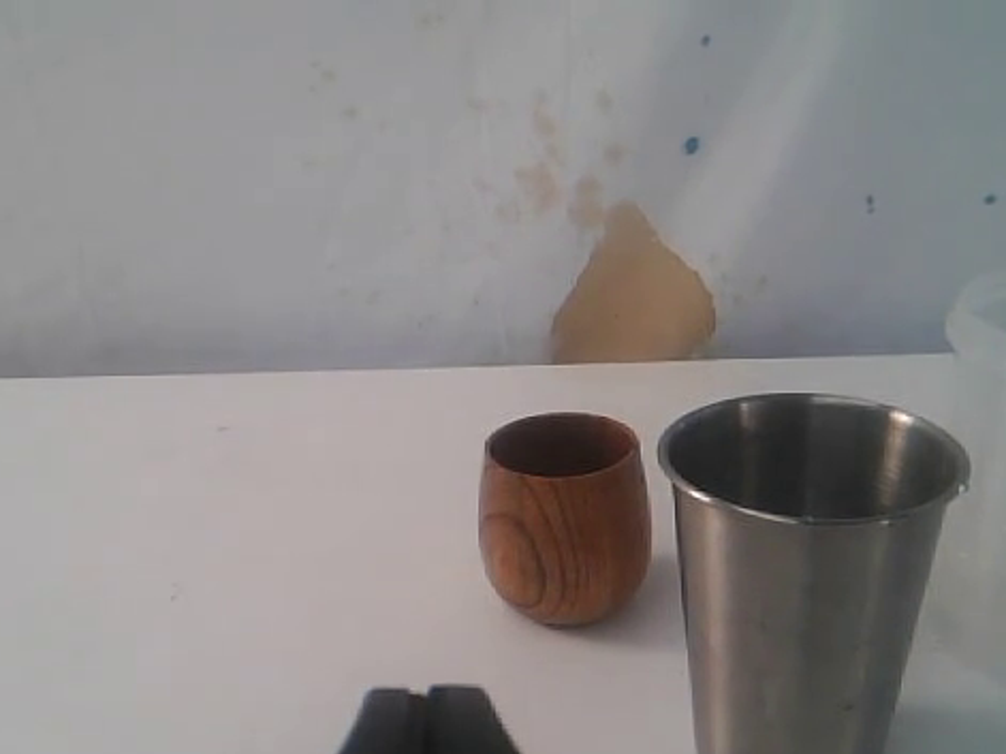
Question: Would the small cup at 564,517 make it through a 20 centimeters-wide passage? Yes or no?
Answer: Yes

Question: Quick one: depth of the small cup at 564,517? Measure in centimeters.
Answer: Approximately 42.1 centimeters

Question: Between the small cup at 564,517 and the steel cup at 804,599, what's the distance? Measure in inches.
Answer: Approximately 5.1 inches

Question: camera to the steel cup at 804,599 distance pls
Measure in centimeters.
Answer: Approximately 30.4 centimeters

